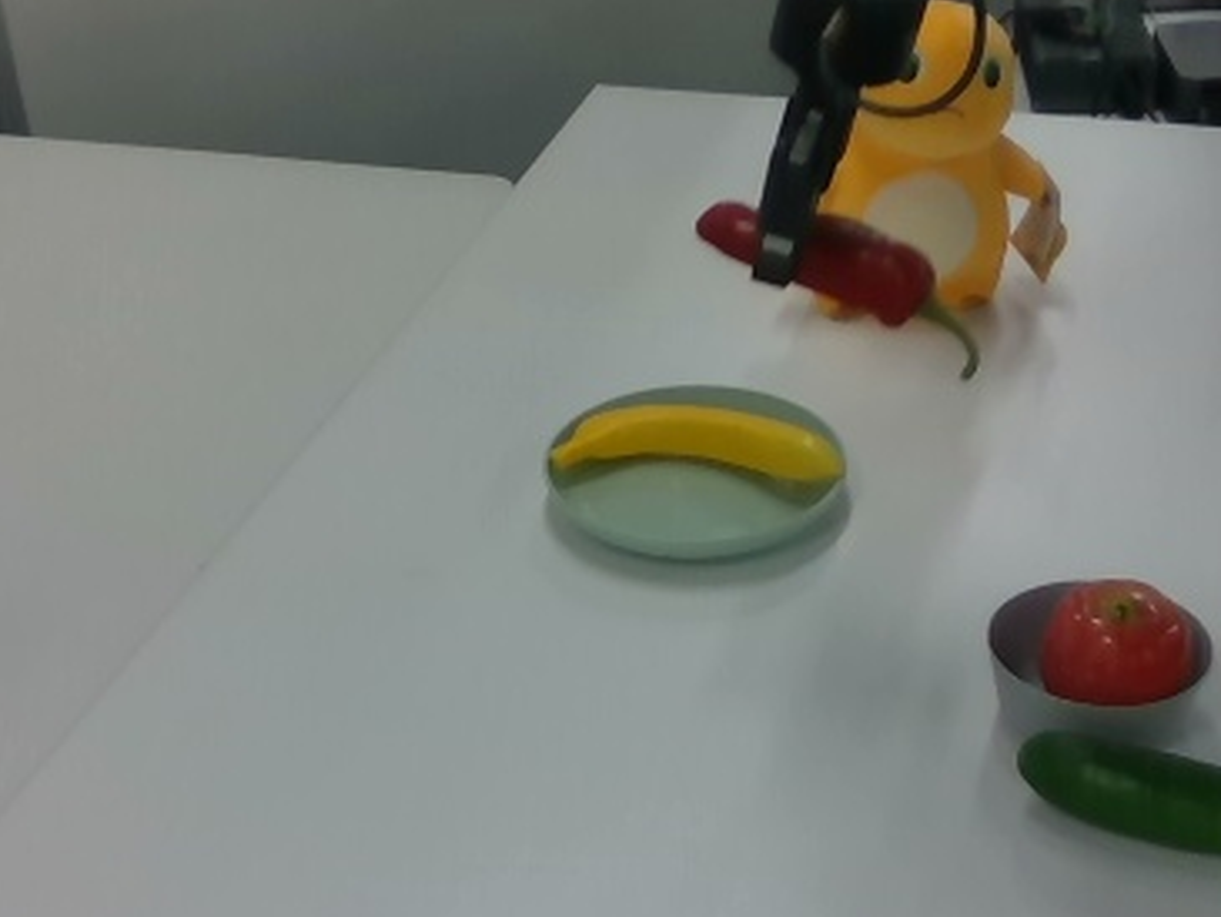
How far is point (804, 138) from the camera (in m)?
1.06
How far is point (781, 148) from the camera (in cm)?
105.4
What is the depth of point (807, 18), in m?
1.04
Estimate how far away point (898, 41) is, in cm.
104.1
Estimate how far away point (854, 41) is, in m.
1.03
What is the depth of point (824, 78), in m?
1.05
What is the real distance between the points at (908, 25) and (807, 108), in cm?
6.5
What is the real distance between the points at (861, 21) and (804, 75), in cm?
4.1
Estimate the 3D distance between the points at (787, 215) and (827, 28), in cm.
10.3
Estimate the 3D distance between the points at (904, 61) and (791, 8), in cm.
6.6
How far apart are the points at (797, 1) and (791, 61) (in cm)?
3.1
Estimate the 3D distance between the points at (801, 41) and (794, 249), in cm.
12.3
